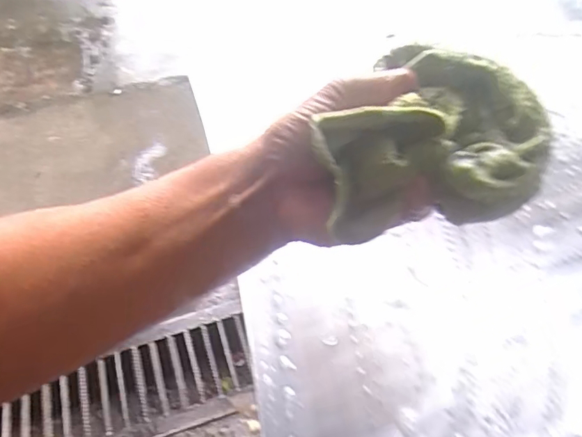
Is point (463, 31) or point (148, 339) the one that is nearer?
point (463, 31)

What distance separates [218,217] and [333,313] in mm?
143

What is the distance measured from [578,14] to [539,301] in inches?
16.23

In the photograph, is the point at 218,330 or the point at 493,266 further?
the point at 218,330

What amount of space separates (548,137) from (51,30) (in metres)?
2.784

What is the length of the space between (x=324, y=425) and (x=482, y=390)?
0.109 m

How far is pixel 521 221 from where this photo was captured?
41.8 cm

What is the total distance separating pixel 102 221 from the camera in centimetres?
26.6

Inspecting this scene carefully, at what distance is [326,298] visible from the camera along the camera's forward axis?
1.260 ft

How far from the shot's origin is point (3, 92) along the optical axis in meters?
2.230

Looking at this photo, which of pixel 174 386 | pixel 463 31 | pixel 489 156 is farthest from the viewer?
pixel 174 386

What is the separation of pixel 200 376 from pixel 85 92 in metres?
1.327

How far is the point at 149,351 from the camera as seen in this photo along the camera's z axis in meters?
1.364

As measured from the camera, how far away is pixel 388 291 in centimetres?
38.4

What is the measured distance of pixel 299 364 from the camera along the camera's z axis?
1.175 ft

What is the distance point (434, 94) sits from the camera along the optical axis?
0.269 meters

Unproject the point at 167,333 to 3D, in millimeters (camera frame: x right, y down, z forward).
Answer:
(-341, 318, 1391)

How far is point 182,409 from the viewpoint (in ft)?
4.060

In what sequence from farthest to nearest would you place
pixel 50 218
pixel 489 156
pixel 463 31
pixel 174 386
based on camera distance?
1. pixel 174 386
2. pixel 463 31
3. pixel 50 218
4. pixel 489 156

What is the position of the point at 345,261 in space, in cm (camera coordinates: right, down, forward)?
(4.3, 3.4, 39.9)

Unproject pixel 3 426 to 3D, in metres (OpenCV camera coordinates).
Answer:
(-0.733, 0.530, 1.286)

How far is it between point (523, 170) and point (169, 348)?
4.135 ft

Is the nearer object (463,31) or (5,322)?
(5,322)
